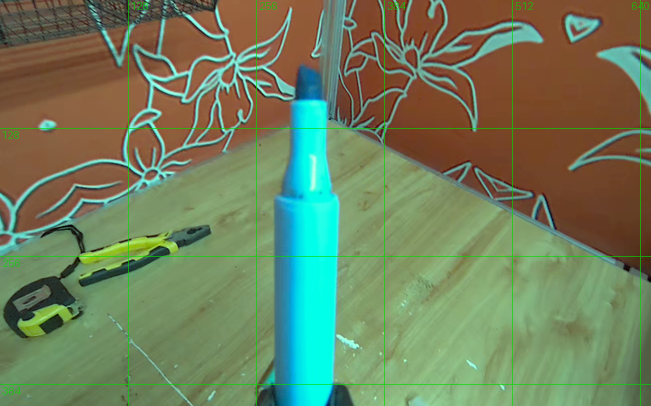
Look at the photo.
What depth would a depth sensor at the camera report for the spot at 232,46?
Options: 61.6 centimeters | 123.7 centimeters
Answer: 61.6 centimeters
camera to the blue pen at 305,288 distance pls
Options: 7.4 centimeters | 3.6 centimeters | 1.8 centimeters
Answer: 7.4 centimeters
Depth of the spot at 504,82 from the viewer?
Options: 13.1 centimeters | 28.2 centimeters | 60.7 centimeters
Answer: 60.7 centimeters
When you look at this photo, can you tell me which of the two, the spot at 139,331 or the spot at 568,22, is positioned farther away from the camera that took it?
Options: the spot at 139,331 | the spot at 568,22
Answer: the spot at 568,22
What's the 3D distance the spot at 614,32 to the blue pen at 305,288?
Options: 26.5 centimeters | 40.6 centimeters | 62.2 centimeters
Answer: 62.2 centimeters
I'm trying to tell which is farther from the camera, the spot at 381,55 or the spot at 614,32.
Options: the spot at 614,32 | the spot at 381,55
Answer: the spot at 381,55
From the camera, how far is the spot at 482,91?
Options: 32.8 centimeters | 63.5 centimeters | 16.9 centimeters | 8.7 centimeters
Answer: 63.5 centimeters
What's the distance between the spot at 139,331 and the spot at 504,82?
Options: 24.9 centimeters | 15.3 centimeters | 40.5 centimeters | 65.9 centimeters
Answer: 65.9 centimeters
